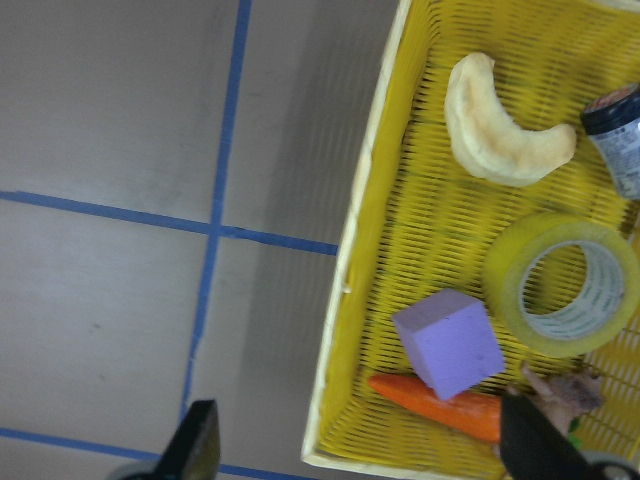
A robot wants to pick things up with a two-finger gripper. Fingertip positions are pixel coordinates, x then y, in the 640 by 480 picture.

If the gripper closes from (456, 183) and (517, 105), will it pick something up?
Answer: Yes

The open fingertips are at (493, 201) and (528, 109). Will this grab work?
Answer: Yes

